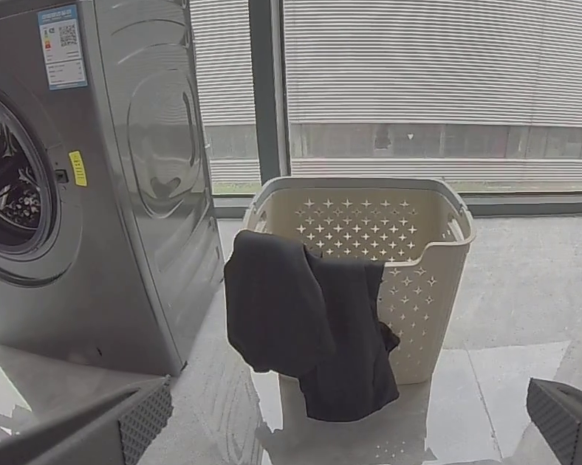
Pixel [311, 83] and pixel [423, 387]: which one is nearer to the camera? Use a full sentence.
In the depth comparison of pixel [311, 83] and pixel [423, 387], the closer one is pixel [423, 387].
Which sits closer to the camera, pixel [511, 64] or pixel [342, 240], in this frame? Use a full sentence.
Out of pixel [511, 64] and pixel [342, 240], closest to the camera is pixel [342, 240].
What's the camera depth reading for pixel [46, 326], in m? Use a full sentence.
Pixel [46, 326] has a depth from the camera of 0.763m.
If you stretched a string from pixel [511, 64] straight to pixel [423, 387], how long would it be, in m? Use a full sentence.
The straight-line distance between pixel [511, 64] and pixel [423, 387] is 1.055m.
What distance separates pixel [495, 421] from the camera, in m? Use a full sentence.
The range from the camera to pixel [495, 421] is 0.627m.
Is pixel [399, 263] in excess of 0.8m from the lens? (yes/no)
no
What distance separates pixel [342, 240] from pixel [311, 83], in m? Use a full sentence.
distance from pixel [342, 240] to pixel [311, 83] is roughly 0.612m
